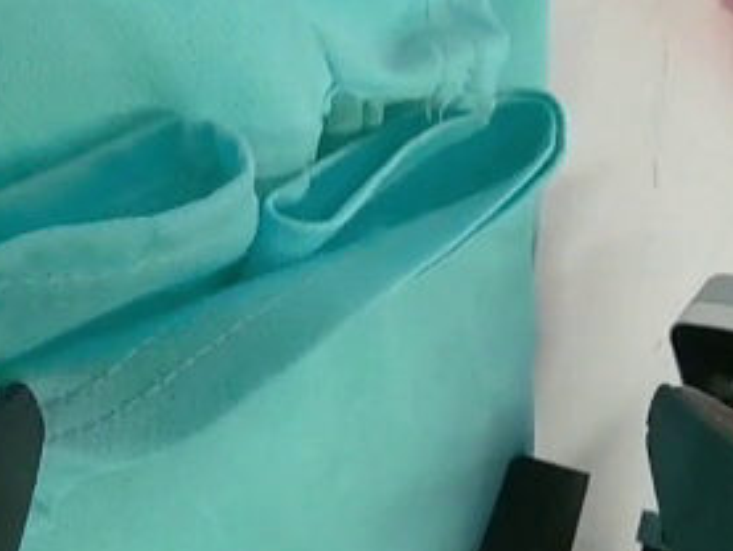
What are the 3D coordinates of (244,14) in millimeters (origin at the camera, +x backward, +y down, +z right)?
(-176, -44, -21)

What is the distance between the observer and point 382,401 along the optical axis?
0.229m

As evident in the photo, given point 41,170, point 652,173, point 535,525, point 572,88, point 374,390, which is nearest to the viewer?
point 41,170

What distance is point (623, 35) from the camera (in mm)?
356

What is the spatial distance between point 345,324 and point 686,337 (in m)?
0.104

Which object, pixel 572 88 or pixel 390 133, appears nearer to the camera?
pixel 390 133

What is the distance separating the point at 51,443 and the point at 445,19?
0.124m

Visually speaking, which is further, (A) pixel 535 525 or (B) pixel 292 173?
(A) pixel 535 525

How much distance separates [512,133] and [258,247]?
8.2 cm

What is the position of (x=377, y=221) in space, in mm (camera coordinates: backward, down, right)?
(-207, -11, 2)

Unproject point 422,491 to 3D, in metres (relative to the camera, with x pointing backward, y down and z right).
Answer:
(-0.246, 0.051, 0.013)

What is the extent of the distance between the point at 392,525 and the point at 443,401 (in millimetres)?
33

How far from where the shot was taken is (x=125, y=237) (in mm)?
149

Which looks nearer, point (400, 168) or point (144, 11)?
point (144, 11)

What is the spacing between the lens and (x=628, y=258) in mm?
378

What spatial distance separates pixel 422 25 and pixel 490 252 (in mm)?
70

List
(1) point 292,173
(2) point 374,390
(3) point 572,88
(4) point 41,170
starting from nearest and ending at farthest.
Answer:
(4) point 41,170, (1) point 292,173, (2) point 374,390, (3) point 572,88

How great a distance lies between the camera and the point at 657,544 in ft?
0.925

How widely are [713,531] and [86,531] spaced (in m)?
0.094

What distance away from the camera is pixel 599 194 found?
350mm

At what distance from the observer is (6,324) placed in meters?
0.137

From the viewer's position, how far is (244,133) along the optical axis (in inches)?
6.97

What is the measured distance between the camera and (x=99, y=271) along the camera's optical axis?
5.73 inches
